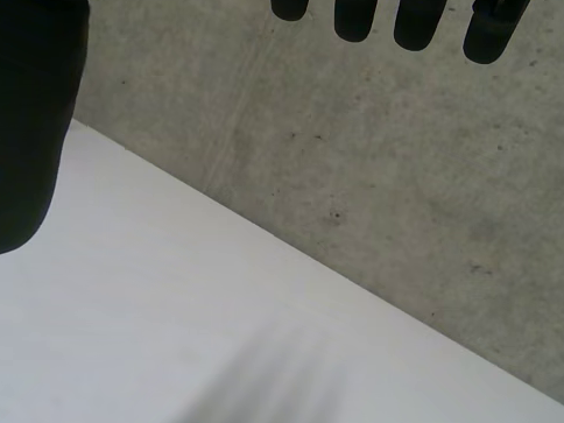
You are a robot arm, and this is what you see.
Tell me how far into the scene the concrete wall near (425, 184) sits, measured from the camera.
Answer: 0.633m
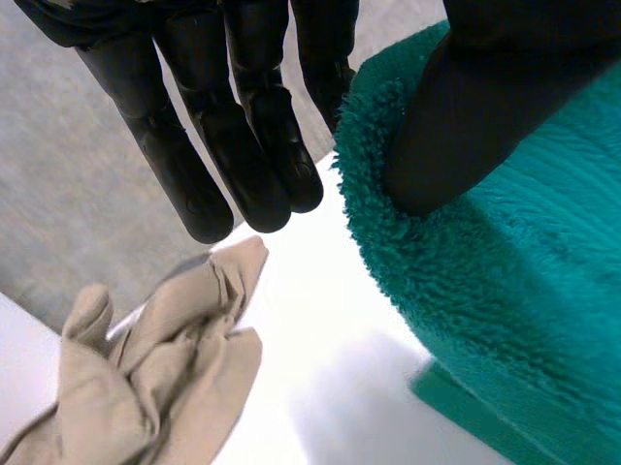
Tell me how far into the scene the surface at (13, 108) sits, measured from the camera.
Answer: 0.534m
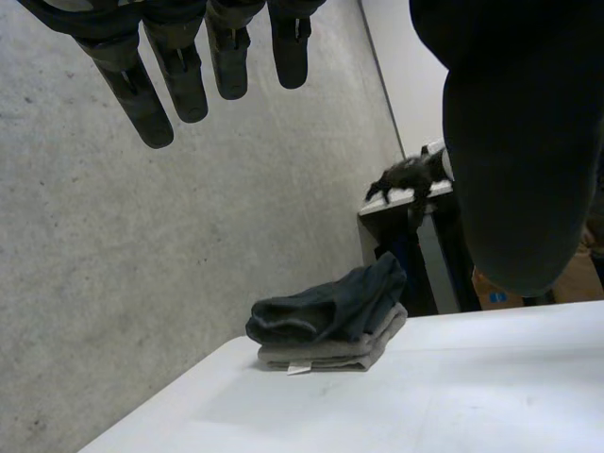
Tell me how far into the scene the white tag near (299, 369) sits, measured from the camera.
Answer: 0.611m
